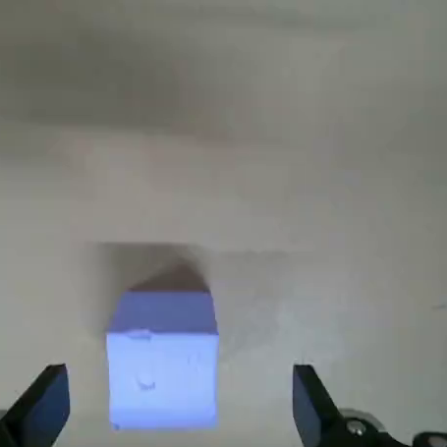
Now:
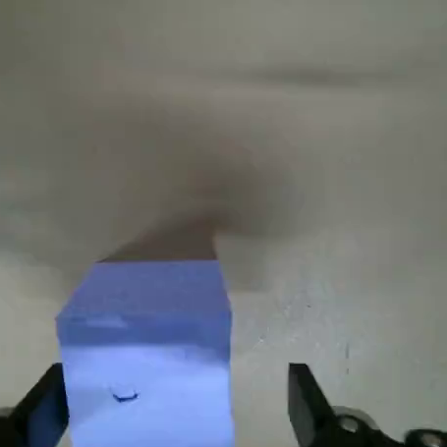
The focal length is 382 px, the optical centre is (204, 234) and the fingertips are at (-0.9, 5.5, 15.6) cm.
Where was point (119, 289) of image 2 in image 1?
[144, 313]
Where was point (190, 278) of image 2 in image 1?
[191, 306]
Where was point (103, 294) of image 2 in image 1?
[133, 316]
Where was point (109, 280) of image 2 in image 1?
[138, 305]
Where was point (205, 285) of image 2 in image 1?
[201, 312]
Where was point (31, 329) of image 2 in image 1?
[77, 337]
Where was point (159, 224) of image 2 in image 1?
[170, 263]
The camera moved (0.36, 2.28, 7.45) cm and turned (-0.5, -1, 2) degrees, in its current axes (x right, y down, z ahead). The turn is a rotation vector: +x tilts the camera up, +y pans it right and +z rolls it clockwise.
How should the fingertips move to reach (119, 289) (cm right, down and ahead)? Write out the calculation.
Match in image 1: (144, 313)
Lens distortion: small
Corrected for the turn = (144, 313) rotated by (0.5, 1, -2) degrees = (154, 311)
Shift in x = 154 - 119 = 35 px
Pixels from centre = 154 - 204 = -50 px
Depth = (focal length * move right - pixels from centre * move ahead) / shift = (382 * 0.36 - (-50) * 7.45) / 35 = (137.52 - (-372.5)) / 35 = 510.02 / 35 = 14.6 cm
Right of the camera = (x - centre x) * depth / focal length = (119 - 204) * 14.6 / 382 = -3.2 cm
Down from the camera = (y - centre y) * depth / focal length = (289 - 234) * 14.6 / 382 = 2.1 cm
From the fingertips = (right, down, depth) - fingertips = (-3.2, 2.1, 14.6) - (-0.9, 5.5, 15.6) = (-2.3, -3.4, -1.0) cm
Between the fingers? no
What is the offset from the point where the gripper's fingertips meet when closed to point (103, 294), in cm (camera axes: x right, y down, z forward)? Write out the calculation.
Match in image 1: (133, 316)
Lens distortion: small
Corrected for the turn = (133, 316) rotated by (0.5, 1, -2) degrees = (143, 315)
Shift in x = 143 - 103 = 40 px
Pixels from centre = 143 - 204 = -61 px
Depth = (focal length * move right - pixels from centre * move ahead) / shift = (382 * 0.36 - (-61) * 7.45) / 40 = (137.52 - (-454.45)) / 40 = 591.97 / 40 = 14.8 cm
Right of the camera = (x - centre x) * depth / focal length = (103 - 204) * 14.8 / 382 = -3.9 cm
Down from the camera = (y - centre y) * depth / focal length = (294 - 234) * 14.8 / 382 = 2.3 cm
From the fingertips = (right, down, depth) - fingertips = (-3.9, 2.3, 14.8) - (-0.9, 5.5, 15.6) = (-3.0, -3.2, -0.8) cm
Between the fingers? no
